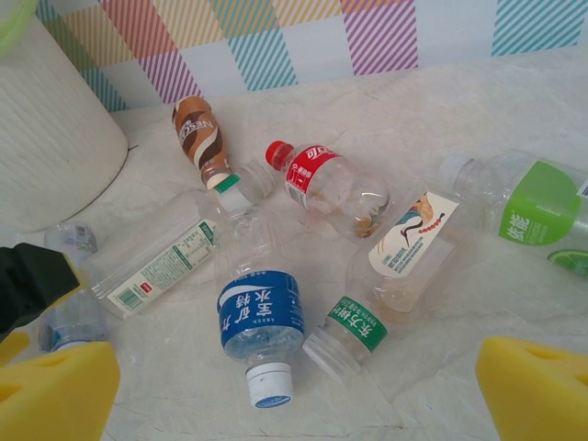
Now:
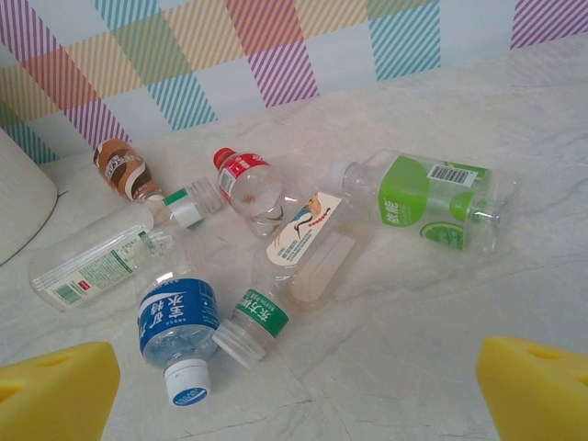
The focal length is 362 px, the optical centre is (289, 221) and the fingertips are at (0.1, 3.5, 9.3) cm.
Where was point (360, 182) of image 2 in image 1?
[482, 186]
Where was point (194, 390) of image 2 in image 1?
[279, 398]
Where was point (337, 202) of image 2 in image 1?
[453, 207]
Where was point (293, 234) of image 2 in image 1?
[400, 240]
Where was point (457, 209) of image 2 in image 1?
out of view
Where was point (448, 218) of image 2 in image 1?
out of view
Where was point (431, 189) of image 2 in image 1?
[582, 211]
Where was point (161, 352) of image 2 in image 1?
[244, 349]
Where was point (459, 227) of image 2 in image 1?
out of view
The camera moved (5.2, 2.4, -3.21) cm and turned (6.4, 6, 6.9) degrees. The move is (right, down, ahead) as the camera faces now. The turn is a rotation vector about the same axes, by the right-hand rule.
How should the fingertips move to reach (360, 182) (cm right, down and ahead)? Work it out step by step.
In image 1: (482, 186)
Lens distortion: small
Without the rotation = (482, 186) rotated by (-6.4, -6, -6.9) degrees = (432, 208)
Parallax in x = 432 - 360 = 72 px
Pixels from centre = 432 - 289 = 143 px
Depth = (focal length * move right - pixels from centre * move ahead) / parallax = (362 * 5.2 - 143 * (-3.21)) / 72 = (1882.4 - (-459.03)) / 72 = 2341.43 / 72 = 32.5 cm
Right of the camera = (x - centre x) * depth / focal length = (360 - 289) * 32.5 / 362 = 6.4 cm
Down from the camera = (y - centre y) * depth / focal length = (182 - 221) * 32.5 / 362 = -3.5 cm
From the fingertips = (right, down, depth) - fingertips = (6.4, -3.5, 32.5) - (0.1, 3.5, 9.3) = (6.3, -7.0, 23.2) cm
Between the fingers? no
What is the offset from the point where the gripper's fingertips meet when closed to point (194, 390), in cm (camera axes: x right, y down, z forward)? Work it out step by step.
In image 1: (279, 398)
Lens distortion: small
Without the rotation = (279, 398) rotated by (-6.4, -6, -6.9) degrees = (264, 455)
Parallax in x = 264 - 194 = 70 px
Pixels from centre = 264 - 289 = -25 px
Depth = (focal length * move right - pixels from centre * move ahead) / parallax = (362 * 5.2 - (-25) * (-3.21)) / 70 = (1882.4 - 80.25) / 70 = 1802.15 / 70 = 25.7 cm
Right of the camera = (x - centre x) * depth / focal length = (194 - 289) * 25.7 / 362 = -6.7 cm
Down from the camera = (y - centre y) * depth / focal length = (390 - 221) * 25.7 / 362 = 12.0 cm
From the fingertips = (right, down, depth) - fingertips = (-6.7, 12.0, 25.7) - (0.1, 3.5, 9.3) = (-6.8, 8.5, 16.4) cm
Between the fingers? no
